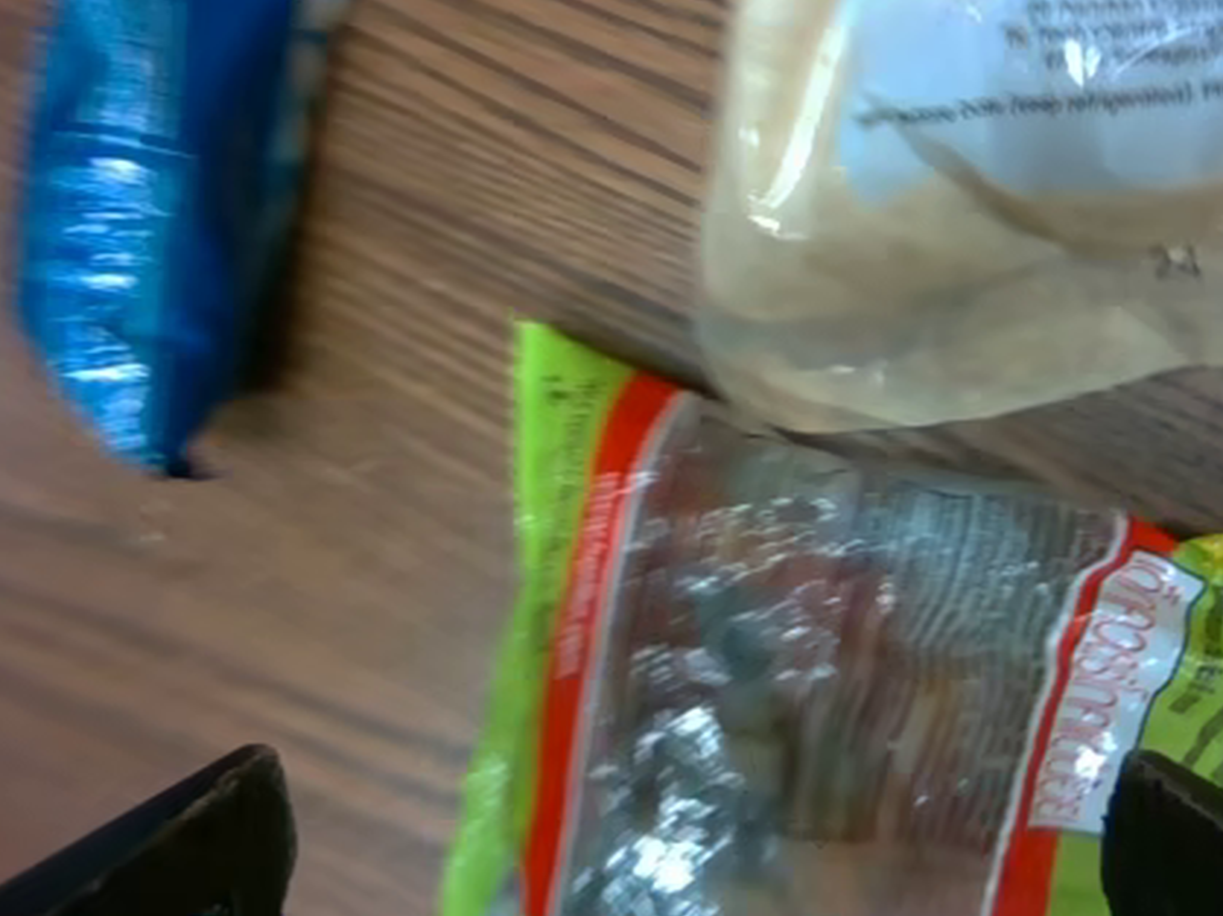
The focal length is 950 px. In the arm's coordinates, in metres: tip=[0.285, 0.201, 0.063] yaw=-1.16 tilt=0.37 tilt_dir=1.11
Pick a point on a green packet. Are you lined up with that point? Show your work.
Green packet: at (847, 657)
Where the gripper would land: (787, 611)
Offset right in the picture ≈ 0.010 m
Offset up in the picture ≈ -0.008 m
Picture right, in the arm's axes = (cos(yaw), sin(yaw)) = (cos(-1.16), sin(-1.16)) = (0.399, -0.917)
Picture up, in the arm's axes = (-sin(yaw), cos(yaw)) = (0.917, 0.399)
Move = offset right × picture right + offset up × picture up = 0.010 × (0.399, -0.917) + (-0.008) × (0.917, 0.399) = (-0.003, -0.012) m
New position = tip + move = (0.285, 0.201) + (-0.003, -0.012) = (0.282, 0.189) m
Distance to move = √((-0.003)² + (-0.012)²) = 0.012 m
Lined up (within 0.02 m)? 0.012 < 0.02, so yes
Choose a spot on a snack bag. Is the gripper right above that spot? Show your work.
Snack bag: at (1104, 153)
Where the gripper would land: (787, 611)
Offset right in the picture ≈ 0.040 m
Offset up in the picture ≈ 0.066 m
Picture right, in the arm's axes = (cos(yaw), sin(yaw)) = (cos(-1.16), sin(-1.16)) = (0.399, -0.917)
Picture up, in the arm's axes = (-sin(yaw), cos(yaw)) = (0.917, 0.399)
Move = offset right × picture right + offset up × picture up = 0.040 × (0.399, -0.917) + 0.066 × (0.917, 0.399) = (0.076, -0.010) m
New position = tip + move = (0.285, 0.201) + (0.076, -0.010) = (0.361, 0.191) m
Distance to move = √(0.076² + (-0.010)²) = 0.077 m
Lined up (within 0.02 m)? 0.077 ≥ 0.02, so no
